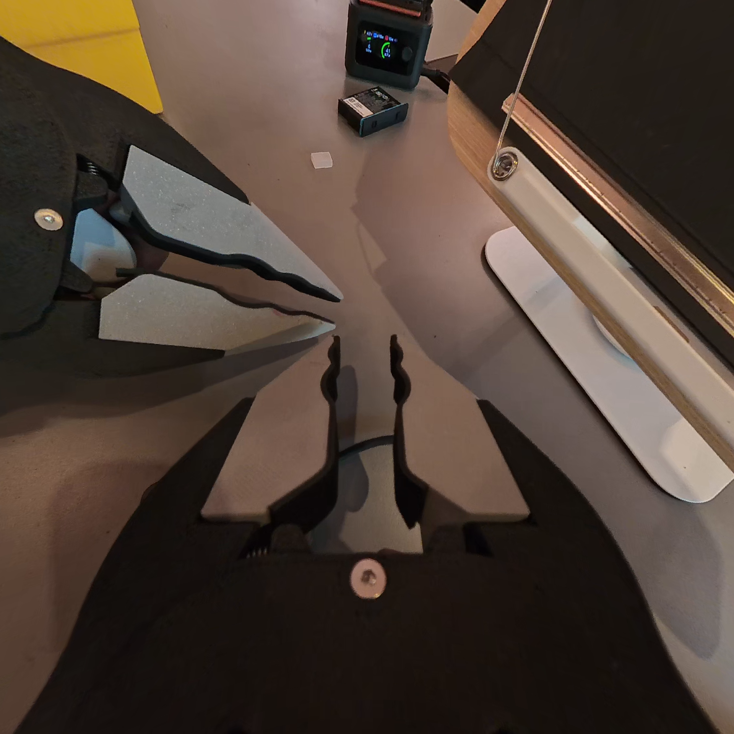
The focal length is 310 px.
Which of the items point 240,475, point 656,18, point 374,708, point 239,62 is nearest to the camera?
point 374,708

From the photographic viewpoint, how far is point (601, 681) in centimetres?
4.0

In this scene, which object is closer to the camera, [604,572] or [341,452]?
[604,572]

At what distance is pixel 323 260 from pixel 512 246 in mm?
153

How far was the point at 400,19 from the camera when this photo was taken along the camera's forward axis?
0.881 feet

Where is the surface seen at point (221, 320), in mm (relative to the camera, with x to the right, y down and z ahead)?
(-60, -19, 126)

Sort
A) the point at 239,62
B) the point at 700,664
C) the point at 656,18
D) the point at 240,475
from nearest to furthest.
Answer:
the point at 240,475 < the point at 656,18 < the point at 700,664 < the point at 239,62

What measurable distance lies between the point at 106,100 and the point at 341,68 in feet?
1.033

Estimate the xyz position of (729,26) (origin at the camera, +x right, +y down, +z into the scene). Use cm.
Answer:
(12.1, -11.3, 10.3)

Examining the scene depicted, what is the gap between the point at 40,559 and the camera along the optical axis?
133 millimetres

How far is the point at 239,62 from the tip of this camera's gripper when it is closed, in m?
0.329

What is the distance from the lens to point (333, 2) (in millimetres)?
362

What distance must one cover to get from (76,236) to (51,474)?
4.55 inches

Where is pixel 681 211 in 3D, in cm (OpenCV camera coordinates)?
(11.9, -5.9, 11.6)

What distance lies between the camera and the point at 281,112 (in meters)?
0.273

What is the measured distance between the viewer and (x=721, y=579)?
175mm

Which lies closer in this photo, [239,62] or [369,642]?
[369,642]

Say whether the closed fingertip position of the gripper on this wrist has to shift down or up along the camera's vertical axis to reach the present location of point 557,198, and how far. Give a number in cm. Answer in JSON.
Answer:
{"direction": "up", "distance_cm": 5.6}

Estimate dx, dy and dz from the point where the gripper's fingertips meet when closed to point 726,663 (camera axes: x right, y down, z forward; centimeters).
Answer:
(18.6, 16.7, 0.6)

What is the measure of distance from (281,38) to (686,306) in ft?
1.404

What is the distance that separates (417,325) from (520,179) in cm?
9.8

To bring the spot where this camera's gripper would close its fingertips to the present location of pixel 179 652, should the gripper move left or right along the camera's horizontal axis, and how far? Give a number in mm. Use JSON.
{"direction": "left", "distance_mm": 25}

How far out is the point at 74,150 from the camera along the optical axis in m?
0.093

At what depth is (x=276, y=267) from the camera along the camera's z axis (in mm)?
137

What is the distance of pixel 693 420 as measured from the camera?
12.4 centimetres

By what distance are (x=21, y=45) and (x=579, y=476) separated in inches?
16.23

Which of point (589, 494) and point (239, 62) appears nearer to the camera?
point (589, 494)
